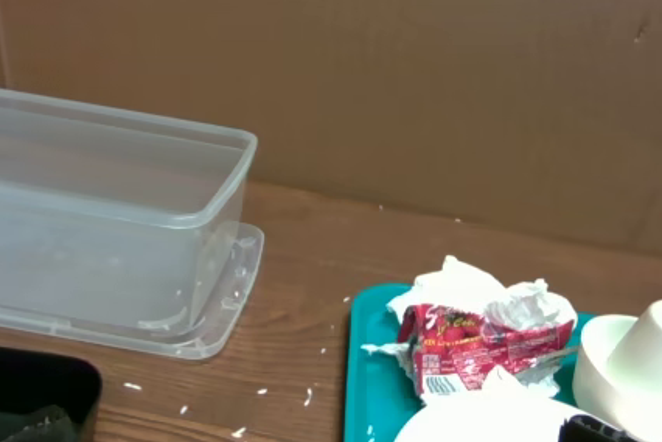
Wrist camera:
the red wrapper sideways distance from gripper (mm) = right by 95
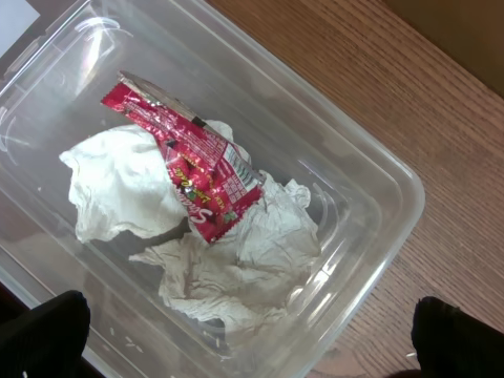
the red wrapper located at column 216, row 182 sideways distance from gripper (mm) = left by 25
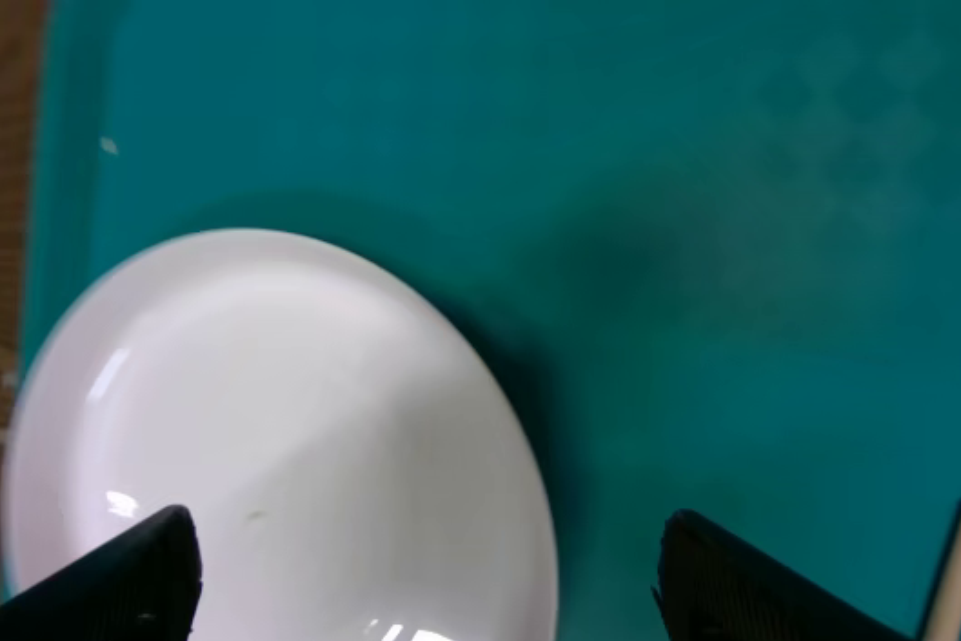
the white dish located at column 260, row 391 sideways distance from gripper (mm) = left by 55
